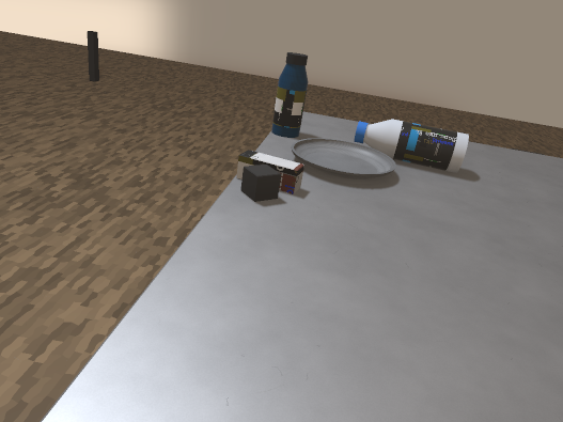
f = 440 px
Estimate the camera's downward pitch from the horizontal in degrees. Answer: 25 deg
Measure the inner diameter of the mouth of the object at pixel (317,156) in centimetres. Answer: 13 centimetres
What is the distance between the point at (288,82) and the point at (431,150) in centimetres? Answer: 22 centimetres
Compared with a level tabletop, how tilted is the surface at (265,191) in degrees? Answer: 90 deg
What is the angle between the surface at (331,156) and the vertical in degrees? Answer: 89 deg
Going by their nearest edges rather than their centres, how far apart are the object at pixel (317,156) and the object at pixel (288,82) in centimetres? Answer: 5 centimetres
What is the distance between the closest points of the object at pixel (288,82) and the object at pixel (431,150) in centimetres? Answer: 8 centimetres
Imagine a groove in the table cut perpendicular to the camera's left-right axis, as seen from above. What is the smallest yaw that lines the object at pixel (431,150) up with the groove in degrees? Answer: 77 deg
